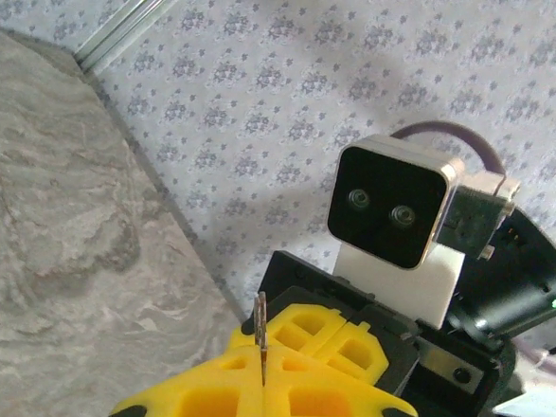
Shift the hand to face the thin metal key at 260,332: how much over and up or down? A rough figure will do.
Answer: 0 centimetres to the right, then 1 centimetre up
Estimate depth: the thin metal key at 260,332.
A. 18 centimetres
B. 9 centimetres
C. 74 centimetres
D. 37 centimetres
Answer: B.
